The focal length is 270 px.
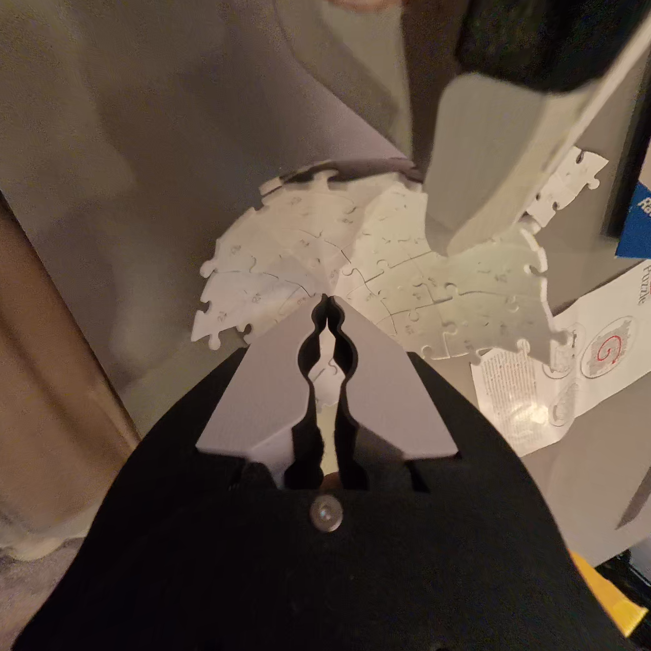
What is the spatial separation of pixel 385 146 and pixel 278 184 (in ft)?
0.249

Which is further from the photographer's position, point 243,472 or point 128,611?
point 243,472

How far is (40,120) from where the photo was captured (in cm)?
9.8

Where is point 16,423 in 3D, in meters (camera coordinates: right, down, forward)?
(-0.149, 0.048, 0.132)

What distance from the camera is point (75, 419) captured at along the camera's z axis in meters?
0.144

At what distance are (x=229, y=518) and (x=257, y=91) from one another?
0.481 feet

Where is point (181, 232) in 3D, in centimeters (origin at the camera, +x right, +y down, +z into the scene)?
(-6.5, -4.2, 12.4)

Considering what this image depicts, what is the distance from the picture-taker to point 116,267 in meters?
0.121

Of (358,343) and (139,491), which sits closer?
(139,491)

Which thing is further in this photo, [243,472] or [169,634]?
[243,472]

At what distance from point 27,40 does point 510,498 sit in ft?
0.629

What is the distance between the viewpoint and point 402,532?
0.047m

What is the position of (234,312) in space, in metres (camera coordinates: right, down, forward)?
(-0.039, -0.006, 0.117)

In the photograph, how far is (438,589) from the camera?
4.1 cm

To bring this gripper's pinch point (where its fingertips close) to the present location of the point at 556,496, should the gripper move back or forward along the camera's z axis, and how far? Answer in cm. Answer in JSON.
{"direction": "forward", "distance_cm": 19.2}

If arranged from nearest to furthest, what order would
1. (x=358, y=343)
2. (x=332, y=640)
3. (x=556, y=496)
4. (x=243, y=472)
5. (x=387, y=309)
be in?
(x=332, y=640)
(x=243, y=472)
(x=358, y=343)
(x=387, y=309)
(x=556, y=496)

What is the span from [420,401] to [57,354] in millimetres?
165

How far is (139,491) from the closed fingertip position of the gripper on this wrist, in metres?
0.115

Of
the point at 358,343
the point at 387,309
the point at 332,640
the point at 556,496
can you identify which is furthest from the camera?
the point at 556,496

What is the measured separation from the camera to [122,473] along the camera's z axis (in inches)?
2.33

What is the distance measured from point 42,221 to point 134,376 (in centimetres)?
7.6

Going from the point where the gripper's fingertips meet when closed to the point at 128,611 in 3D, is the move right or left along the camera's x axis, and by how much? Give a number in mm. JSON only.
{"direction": "left", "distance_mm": 28}

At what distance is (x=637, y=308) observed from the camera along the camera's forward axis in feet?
0.794

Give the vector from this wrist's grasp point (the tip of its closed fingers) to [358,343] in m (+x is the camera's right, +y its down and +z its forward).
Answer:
(0.011, 0.021, -0.054)

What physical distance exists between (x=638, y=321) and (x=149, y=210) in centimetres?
38.9

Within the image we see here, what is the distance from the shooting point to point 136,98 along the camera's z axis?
103 mm

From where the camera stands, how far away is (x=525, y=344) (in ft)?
0.365
